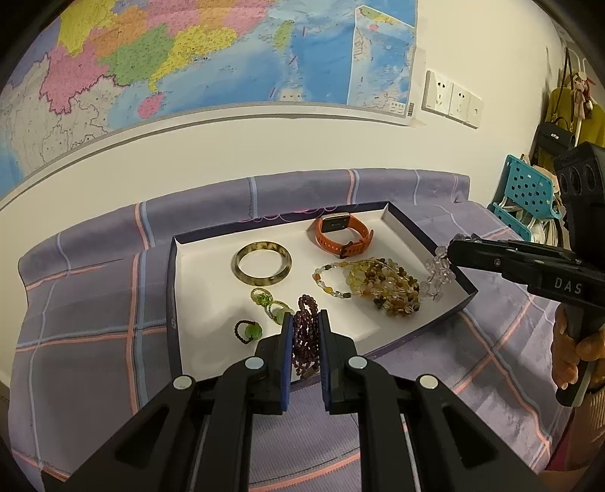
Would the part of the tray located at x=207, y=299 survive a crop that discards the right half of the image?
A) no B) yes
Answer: B
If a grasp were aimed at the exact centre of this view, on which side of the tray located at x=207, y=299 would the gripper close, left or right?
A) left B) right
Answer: B
